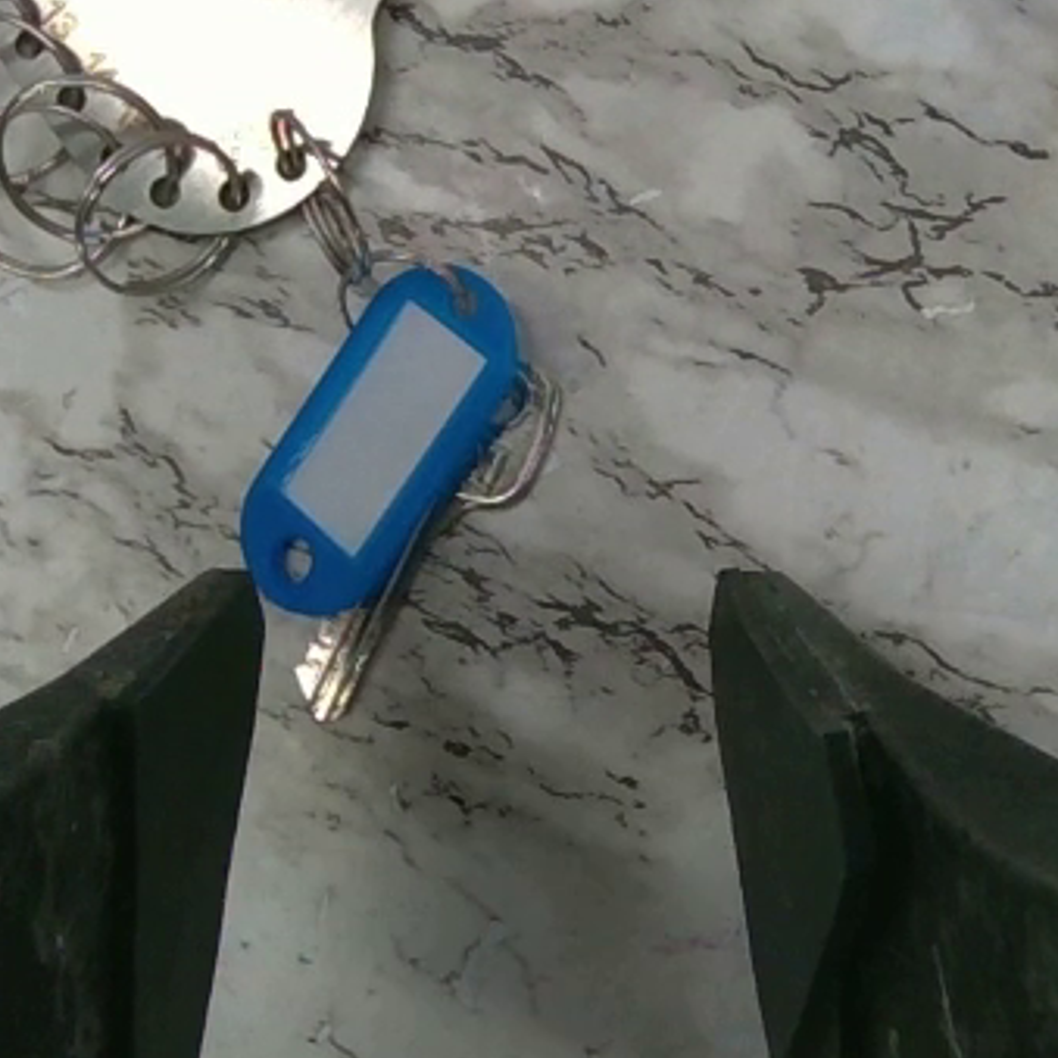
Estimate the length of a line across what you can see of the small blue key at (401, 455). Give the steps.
Physical size: about 2.2 cm
Opposite edges: (311, 396), (454, 491)
Apparent size = sqrt((454 - 311)^2 + (491 - 396)^2) = 172 px
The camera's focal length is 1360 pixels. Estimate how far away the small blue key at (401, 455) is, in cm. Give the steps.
Depth = focal length * physical size / apparent size = 1360 * 2.2 / 172 = 17.4 cm
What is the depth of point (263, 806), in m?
0.175
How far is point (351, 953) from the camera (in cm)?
17.2
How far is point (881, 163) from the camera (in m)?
0.167
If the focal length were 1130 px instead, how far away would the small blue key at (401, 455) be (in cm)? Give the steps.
Depth = focal length * physical size / apparent size = 1130 * 2.2 / 172 = 14.5 cm
